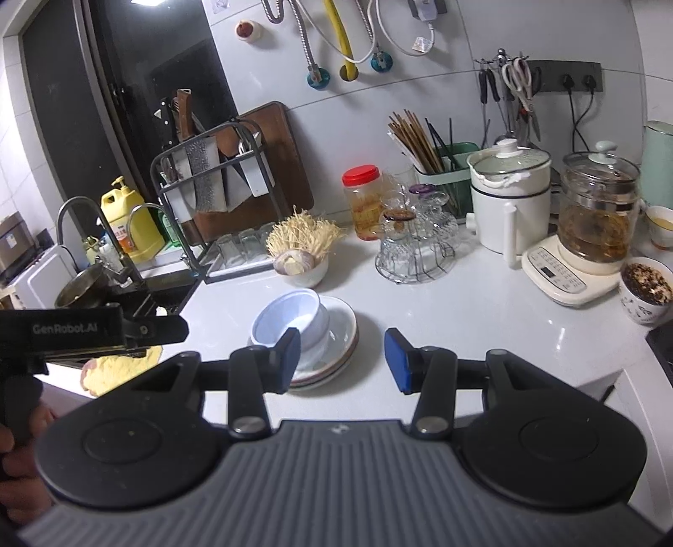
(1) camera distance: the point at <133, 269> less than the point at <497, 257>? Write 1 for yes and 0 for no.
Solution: 0
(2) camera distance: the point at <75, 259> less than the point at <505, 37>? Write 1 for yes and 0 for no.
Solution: 0
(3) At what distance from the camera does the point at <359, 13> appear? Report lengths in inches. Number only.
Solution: 22
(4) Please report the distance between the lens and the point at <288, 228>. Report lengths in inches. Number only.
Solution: 26
